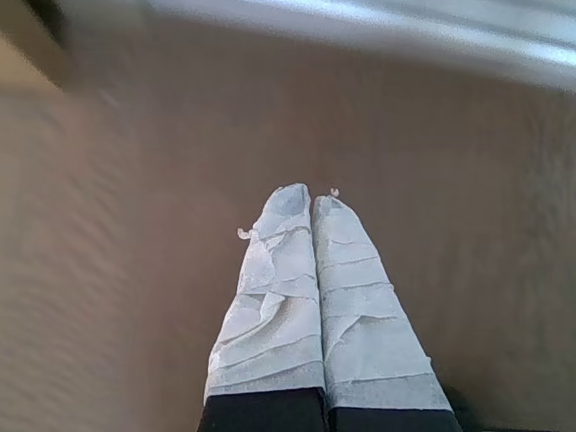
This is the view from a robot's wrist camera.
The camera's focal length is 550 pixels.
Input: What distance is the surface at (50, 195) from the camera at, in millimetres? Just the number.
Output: 651
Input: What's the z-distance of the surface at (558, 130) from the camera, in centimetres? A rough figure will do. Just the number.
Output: 80
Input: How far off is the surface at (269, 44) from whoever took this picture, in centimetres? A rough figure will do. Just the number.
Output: 71
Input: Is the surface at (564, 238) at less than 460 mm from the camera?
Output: no
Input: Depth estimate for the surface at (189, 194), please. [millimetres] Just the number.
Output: 689
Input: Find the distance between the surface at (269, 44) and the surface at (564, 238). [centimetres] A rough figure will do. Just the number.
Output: 50
